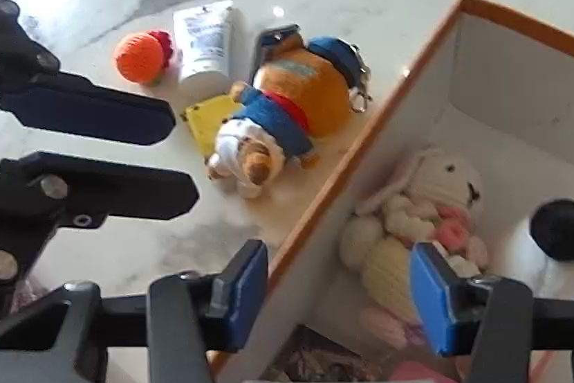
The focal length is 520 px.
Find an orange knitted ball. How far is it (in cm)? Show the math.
Position in the image: (142, 57)
Edges: (138, 32), (150, 87)
Apparent span = √((150 - 138)² + (87 - 32)²) = 56 px
True span ≈ 4.6 cm
Distance = focal length · true span / apparent span = 520 · 4.6 / 56 = 42.7 cm
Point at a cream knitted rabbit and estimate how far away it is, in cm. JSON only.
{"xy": [418, 210], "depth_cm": 27.1}
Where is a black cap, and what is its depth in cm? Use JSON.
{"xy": [563, 227], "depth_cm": 23.6}
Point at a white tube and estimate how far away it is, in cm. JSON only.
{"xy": [207, 45], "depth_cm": 41.8}
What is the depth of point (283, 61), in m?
0.364
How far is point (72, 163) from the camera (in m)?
0.122
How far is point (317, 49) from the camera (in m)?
0.371
